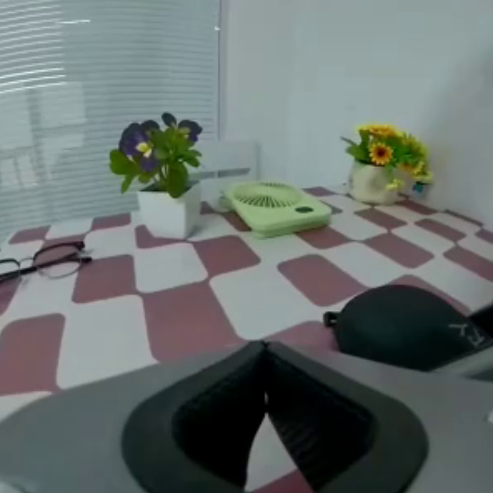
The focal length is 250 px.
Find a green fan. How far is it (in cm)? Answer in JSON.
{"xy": [273, 209], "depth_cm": 35.0}
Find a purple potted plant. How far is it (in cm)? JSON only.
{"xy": [164, 160], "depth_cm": 27.0}
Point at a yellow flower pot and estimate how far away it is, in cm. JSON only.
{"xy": [385, 157], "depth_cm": 38.1}
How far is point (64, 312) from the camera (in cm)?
17.7
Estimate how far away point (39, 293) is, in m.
0.193
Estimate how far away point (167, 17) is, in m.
0.624
